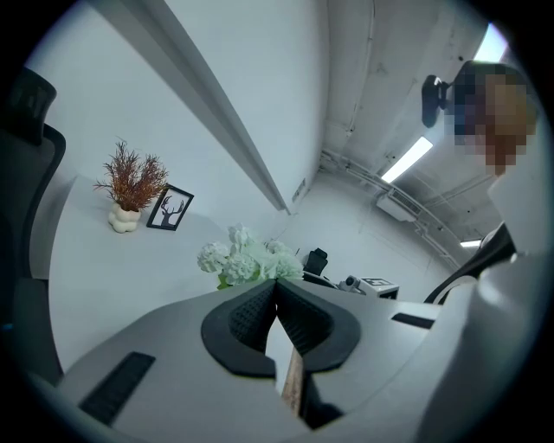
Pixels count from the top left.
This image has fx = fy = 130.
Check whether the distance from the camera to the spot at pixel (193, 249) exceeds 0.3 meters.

Yes

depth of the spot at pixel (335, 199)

3.31 meters

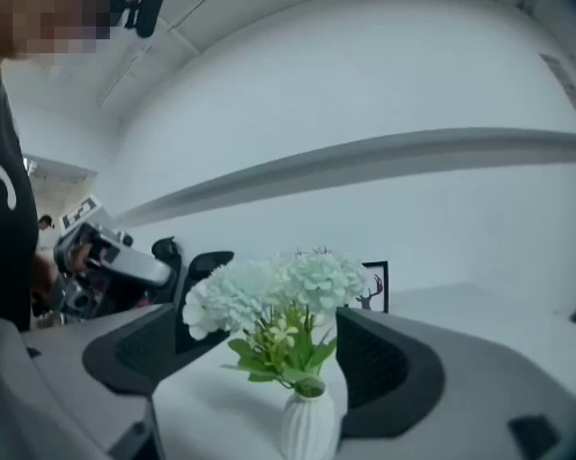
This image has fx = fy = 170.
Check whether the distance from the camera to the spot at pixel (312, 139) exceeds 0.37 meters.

Yes

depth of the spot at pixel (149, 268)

0.13 meters

